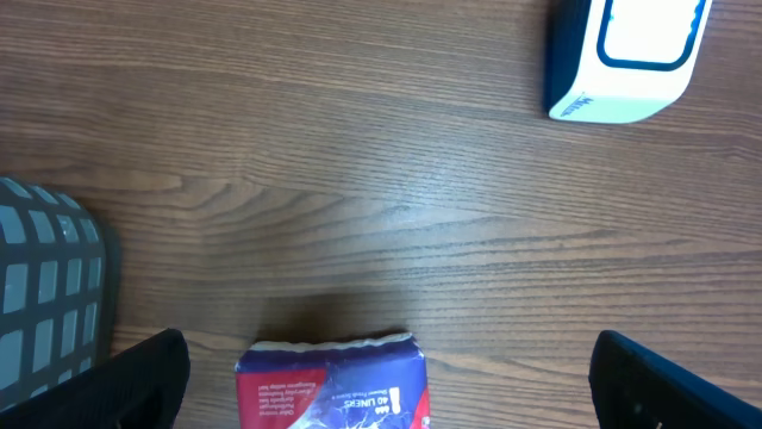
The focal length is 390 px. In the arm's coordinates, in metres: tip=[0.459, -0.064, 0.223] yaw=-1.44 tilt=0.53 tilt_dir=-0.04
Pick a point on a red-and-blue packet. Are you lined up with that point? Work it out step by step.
Red-and-blue packet: pixel (329, 385)
Spot straight below the gripper: (353, 273)
Error right in the image ≈ -0.017 m
Error up in the image ≈ -0.066 m
Image right, in the arm's axes = (cos(yaw), sin(yaw)) = (cos(-1.44), sin(-1.44)) = (0.130, -0.991)
Image up, in the arm's axes = (-sin(yaw), cos(yaw)) = (0.991, 0.130)
Move = error right × image right + error up × image up = -0.017 × (0.130, -0.991) + (-0.066) × (0.991, 0.130) = (-0.068, 0.008) m
Goal = tip + move = (0.459, -0.064) + (-0.068, 0.008) = (0.391, -0.056) m
Distance to move = √((-0.068)² + 0.008²) = 0.068 m
Lined up (within 0.02 m)? 0.068 ≥ 0.02, so no
